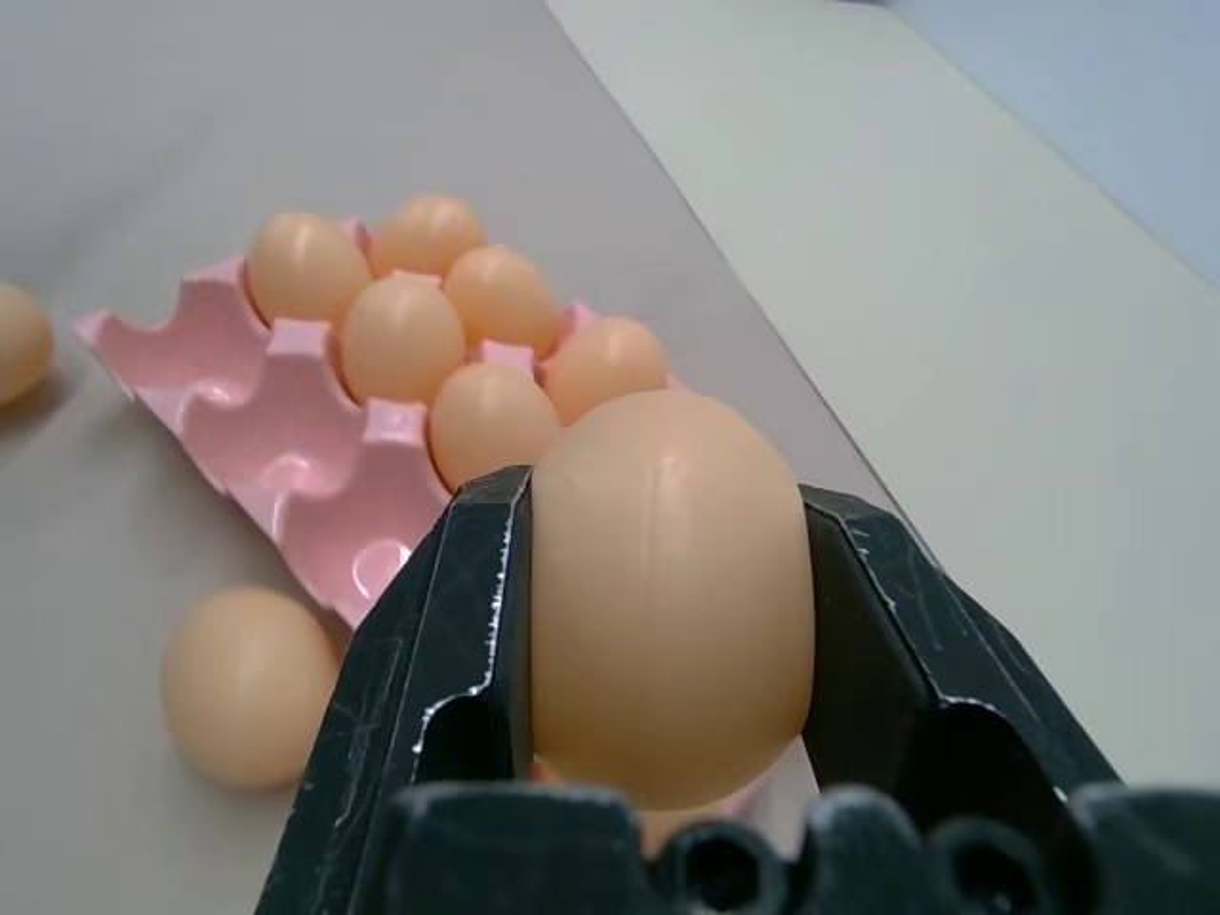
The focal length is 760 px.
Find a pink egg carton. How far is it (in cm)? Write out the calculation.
Location: (336, 477)
Endpoints: (209, 481), (336, 365)
Span in pixels = sqrt((336 - 209)**2 + (481 - 365)**2) = 172 px
Physical span ~ 4.9 cm
Distance from the camera = focal length * physical span / span in pixels = 760 * 4.9 / 172 = 21.7 cm
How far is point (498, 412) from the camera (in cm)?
21.1
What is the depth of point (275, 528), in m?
0.19
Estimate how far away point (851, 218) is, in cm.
43.9
